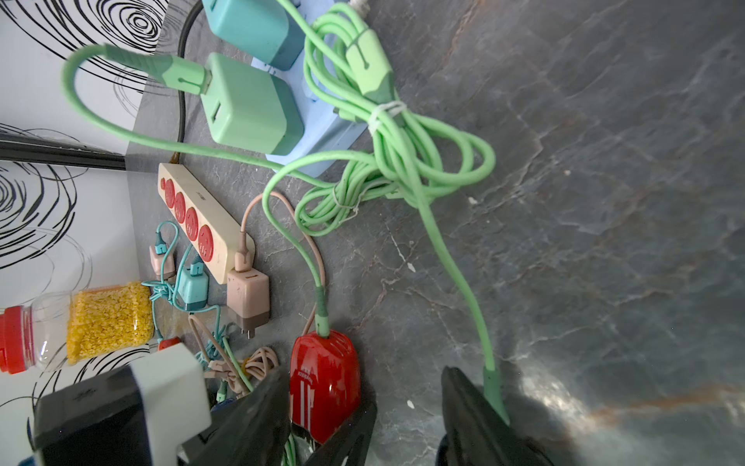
If this image were spun half a turn, would the gripper appear left of the beige power strip near 210,228?
A) no
B) yes
B
With a dark bar growing down from the image's top, would the beige power strip near 210,228 stay uncovered longer than the teal USB charger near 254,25?
A) yes
B) no
A
Panning which way, right or left, would bring the beige power strip near 210,228 through the centre of the view before it exits?
A) left
B) right
A
In a horizontally flipped, selfie-style version of this photo, is the teal USB charger on the right or left?
A) right
B) left
A
If this photo were printed across a two-page spread, which page would the teal USB charger be on, right or left?
A) left
B) right
A
In a depth visualization where nearer surfaces are drawn brighter, which would appear darker, the teal USB charger or the beige power strip near 210,228?
A) the teal USB charger
B) the beige power strip
B
